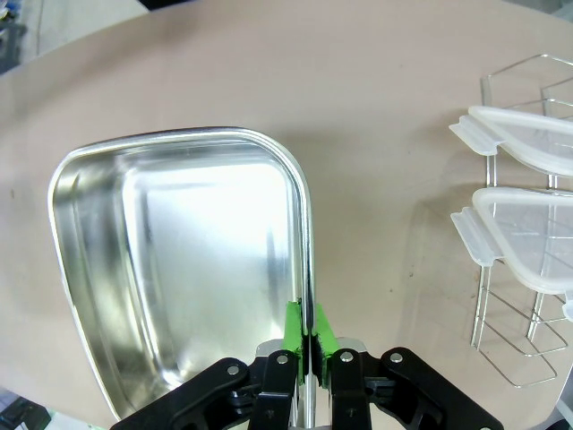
Q: Give the depth of pixel (29,161) relative to the camera. [mm] No need to be exact.
A: 388
Q: Give the depth of pixel (348,197) relative to the camera. [mm] No need to be exact.
A: 296
Q: Give the depth of pixel (35,62) relative to the camera. [mm] No need to be exact.
A: 353
Q: Give the depth of pixel (65,107) relative to the camera. [mm] No need to be exact.
A: 353
Q: Give the depth of pixel (455,284) relative to the camera. [mm] No need to be exact.
A: 287
Q: Give the depth of pixel (463,211) relative to the camera. [mm] No need to be exact.
A: 271
